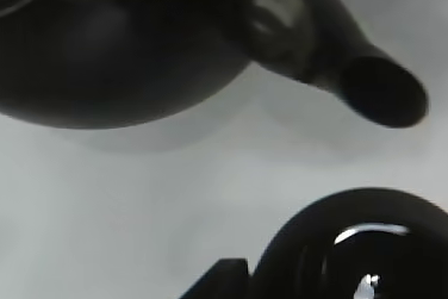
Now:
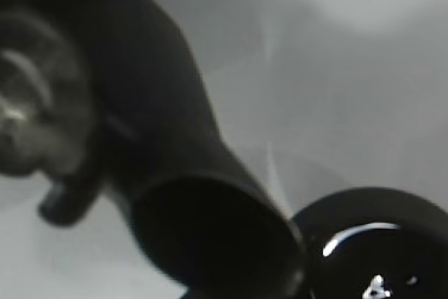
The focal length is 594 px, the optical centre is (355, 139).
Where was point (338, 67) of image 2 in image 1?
[424, 32]
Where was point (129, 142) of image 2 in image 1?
[334, 41]
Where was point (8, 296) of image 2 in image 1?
[191, 209]
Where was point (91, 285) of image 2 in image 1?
[249, 199]
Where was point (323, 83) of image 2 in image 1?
[413, 45]
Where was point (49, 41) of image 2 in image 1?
out of view
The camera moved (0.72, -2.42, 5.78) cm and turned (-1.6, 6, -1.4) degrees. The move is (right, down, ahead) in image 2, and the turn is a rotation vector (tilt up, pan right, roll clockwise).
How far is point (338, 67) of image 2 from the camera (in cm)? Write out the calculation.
Match in image 1: (424, 32)
Lens distortion: small
Without the rotation = (424, 32) rotated by (1.6, -6, 1.4) degrees = (364, 17)
Disparity in y = 17 - 67 = -50 px
Pixels from centre = 17 - 139 = -122 px
Depth = (focal length * move down - pixels from centre * move ahead) / disparity = (594 * (-2.42) - (-122) * 5.78) / (-50) = (-1437.48 - (-705.16)) / (-50) = -732.32 / (-50) = 14.6 cm
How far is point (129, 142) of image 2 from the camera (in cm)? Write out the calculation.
Match in image 1: (334, 41)
Lens distortion: small
Without the rotation = (334, 41) rotated by (1.6, -6, 1.4) degrees = (274, 22)
Disparity in x = 274 - 129 = 145 px
Pixels from centre = 274 - 355 = -81 px
Depth = (focal length * move right - pixels from centre * move ahead) / disparity = (594 * 0.72 - (-81) * 5.78) / 145 = (427.68 - (-468.18)) / 145 = 895.86 / 145 = 6.2 cm
